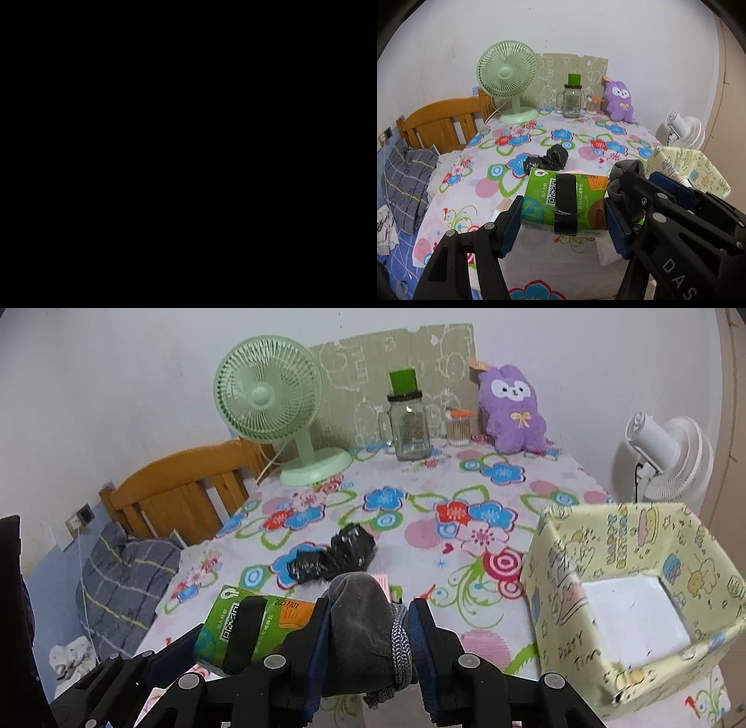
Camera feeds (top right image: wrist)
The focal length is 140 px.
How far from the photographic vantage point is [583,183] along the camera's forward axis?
0.389 ft

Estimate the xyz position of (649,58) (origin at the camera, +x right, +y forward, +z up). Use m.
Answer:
(0.470, 0.508, 0.556)

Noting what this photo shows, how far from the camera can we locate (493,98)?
0.594 metres

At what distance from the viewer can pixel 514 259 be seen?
0.162 metres

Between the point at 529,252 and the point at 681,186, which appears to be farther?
the point at 529,252

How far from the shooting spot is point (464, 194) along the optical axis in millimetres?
245

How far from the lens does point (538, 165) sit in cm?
28.7

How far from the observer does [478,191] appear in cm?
25.7

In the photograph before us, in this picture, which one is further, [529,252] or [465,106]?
[465,106]

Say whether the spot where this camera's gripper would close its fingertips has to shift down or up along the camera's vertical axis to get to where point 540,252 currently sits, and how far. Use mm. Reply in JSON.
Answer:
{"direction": "down", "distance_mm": 100}

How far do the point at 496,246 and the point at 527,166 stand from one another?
0.755 ft

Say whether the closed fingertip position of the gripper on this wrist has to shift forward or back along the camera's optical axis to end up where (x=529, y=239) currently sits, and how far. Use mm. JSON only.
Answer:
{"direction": "forward", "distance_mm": 61}

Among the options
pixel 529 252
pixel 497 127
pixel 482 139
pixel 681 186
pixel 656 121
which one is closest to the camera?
pixel 681 186

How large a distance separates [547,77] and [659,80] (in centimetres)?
63.9

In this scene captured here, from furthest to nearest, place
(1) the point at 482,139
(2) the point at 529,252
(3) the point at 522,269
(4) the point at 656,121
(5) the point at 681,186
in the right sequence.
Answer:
(4) the point at 656,121 > (1) the point at 482,139 > (2) the point at 529,252 > (3) the point at 522,269 > (5) the point at 681,186

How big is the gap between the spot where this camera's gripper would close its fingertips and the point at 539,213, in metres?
0.035

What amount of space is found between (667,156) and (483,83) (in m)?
0.578

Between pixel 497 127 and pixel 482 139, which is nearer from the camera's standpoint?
pixel 482 139

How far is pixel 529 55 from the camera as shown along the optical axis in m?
0.353

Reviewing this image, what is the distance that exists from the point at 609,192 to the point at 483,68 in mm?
503

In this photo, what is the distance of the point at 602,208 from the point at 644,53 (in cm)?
82.4

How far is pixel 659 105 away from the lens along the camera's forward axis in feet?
2.236

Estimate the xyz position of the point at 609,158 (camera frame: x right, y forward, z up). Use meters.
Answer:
(0.123, 0.363, 0.009)

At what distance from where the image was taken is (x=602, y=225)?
0.322 ft

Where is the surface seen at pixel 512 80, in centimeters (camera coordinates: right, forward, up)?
(-16.5, 38.3, 26.2)

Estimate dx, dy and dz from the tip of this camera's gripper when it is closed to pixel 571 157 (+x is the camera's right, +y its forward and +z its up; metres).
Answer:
(0.023, 0.227, 0.044)

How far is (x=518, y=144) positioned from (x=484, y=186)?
0.173 meters
